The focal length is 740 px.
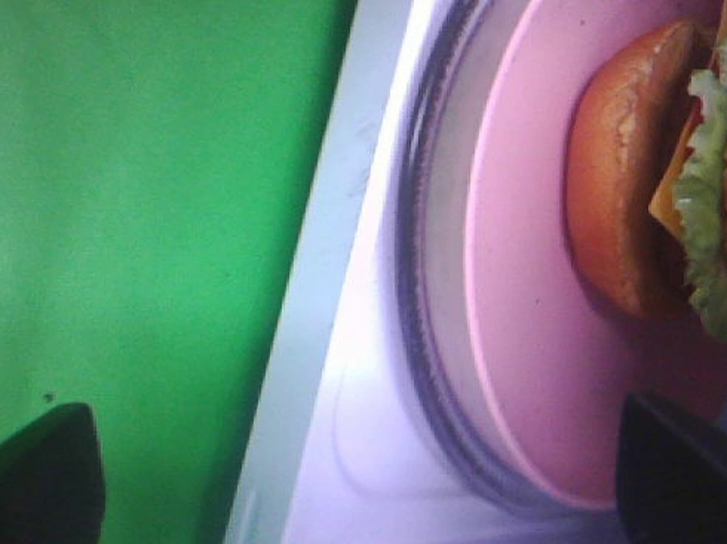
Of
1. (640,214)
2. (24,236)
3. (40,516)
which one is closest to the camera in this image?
(40,516)

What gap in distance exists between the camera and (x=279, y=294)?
23.9 centimetres

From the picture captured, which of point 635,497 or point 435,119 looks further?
point 435,119

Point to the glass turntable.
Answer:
[433, 298]

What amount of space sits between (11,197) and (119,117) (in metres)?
0.035

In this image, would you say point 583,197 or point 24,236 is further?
point 583,197

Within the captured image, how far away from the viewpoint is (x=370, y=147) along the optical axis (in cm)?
21.0

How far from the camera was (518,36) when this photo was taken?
19.2cm

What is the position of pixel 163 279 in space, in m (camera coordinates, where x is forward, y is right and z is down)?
(0.210, -0.057, 0.002)

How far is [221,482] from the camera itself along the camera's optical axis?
23.6cm

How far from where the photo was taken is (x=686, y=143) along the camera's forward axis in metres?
0.229

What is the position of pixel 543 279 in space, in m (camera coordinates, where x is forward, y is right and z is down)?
(0.262, 0.063, 0.003)

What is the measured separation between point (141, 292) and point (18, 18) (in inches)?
2.96

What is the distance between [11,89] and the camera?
17.6 centimetres

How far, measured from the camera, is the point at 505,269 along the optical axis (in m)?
0.250

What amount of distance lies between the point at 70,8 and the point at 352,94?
0.263 feet

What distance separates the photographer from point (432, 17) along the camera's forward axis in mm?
213

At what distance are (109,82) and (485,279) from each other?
13.0cm
